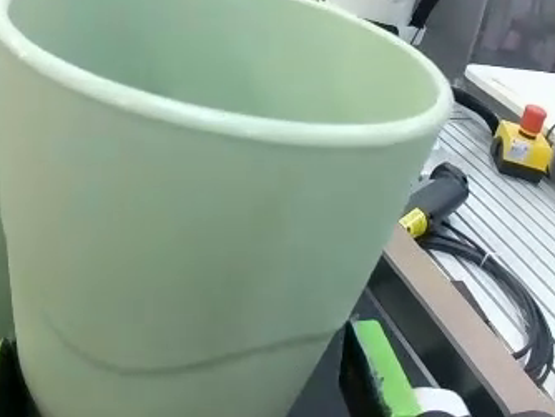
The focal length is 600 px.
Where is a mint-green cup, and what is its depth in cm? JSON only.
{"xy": [215, 142], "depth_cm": 7.2}
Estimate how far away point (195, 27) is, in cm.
14.4
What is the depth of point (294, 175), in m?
0.075
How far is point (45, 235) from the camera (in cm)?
9.1
